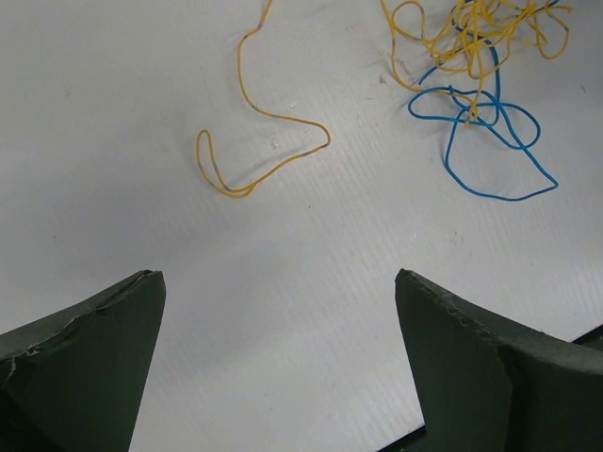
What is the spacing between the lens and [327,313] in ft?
0.908

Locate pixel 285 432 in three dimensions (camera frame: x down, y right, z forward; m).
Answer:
(0.142, -0.012, 0.285)

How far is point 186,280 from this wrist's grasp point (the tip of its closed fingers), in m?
0.126

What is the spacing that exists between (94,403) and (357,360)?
215mm

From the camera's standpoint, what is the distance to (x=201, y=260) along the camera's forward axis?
25.7 centimetres

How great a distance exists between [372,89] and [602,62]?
160mm

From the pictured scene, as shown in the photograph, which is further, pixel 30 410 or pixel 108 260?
pixel 108 260

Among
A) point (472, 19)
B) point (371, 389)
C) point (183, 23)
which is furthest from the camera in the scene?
point (371, 389)

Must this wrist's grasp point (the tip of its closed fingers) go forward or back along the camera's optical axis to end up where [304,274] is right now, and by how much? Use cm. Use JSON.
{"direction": "forward", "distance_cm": 12.1}

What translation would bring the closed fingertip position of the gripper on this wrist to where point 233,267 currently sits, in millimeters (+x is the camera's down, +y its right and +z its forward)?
(8, -34, 112)

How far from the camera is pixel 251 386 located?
27.5 cm

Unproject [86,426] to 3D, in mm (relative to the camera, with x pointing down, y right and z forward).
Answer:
(45, -49, 91)

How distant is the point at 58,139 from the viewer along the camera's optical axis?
232 millimetres

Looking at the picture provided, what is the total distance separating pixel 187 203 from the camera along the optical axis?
0.250 meters

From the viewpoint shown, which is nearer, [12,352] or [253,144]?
[12,352]

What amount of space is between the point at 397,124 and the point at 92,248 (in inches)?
7.97

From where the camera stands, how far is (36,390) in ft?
0.237

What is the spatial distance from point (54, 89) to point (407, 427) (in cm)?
31.8

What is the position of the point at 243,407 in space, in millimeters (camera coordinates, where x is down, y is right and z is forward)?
(121, -40, 276)

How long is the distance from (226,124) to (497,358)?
0.205 meters

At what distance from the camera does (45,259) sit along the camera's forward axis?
24.0 centimetres

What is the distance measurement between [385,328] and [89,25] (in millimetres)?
260

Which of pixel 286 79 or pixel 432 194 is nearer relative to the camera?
pixel 286 79

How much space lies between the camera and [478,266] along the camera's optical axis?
29.2 cm

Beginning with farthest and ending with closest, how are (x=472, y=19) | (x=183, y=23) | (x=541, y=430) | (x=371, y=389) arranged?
(x=371, y=389)
(x=472, y=19)
(x=183, y=23)
(x=541, y=430)

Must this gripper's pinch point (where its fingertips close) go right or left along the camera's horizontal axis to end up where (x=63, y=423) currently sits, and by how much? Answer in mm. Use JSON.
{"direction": "left", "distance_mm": 38}

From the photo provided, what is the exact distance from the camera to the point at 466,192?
0.282 metres
